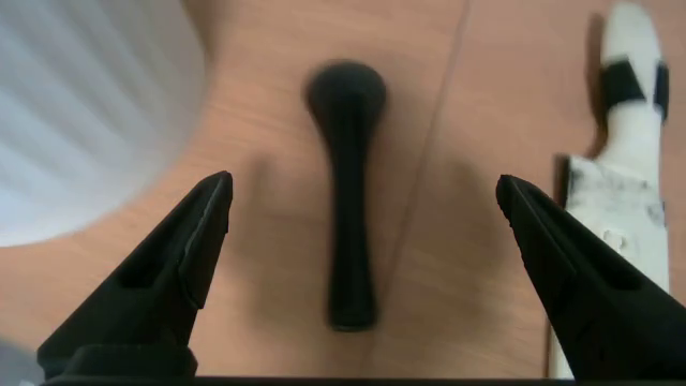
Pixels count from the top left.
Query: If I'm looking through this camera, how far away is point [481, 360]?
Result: Estimated at 0.174m.
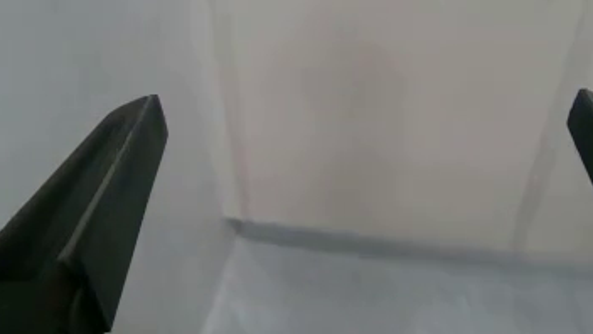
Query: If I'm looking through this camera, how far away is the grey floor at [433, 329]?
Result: Estimated at 0.817m.
